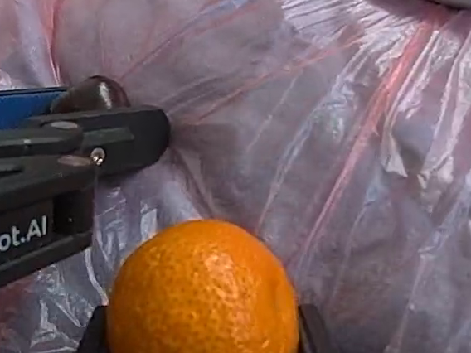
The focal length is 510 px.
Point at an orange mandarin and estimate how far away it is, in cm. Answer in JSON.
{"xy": [204, 321], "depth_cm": 9.4}
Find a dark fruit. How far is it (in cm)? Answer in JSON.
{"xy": [94, 91], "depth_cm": 15.5}
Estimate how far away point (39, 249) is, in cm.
9.1
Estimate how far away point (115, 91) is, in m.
0.156
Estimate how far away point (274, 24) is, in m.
0.172
